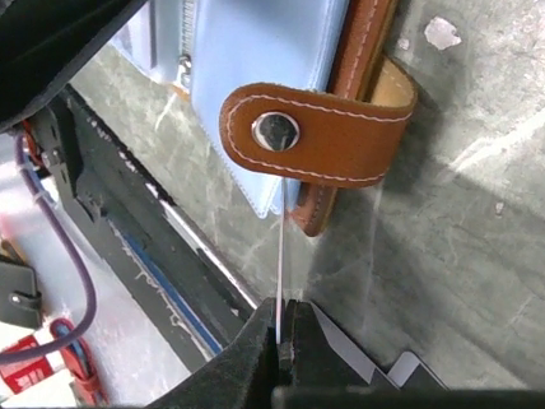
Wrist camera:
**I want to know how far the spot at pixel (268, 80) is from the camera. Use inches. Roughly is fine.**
6in

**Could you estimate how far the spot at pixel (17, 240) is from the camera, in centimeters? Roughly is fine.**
75cm

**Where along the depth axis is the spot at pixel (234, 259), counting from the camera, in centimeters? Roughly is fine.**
23cm

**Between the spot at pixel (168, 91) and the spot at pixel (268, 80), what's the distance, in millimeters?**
87mm

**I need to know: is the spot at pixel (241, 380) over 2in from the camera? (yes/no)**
Yes

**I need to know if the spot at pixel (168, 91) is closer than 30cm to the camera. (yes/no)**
Yes

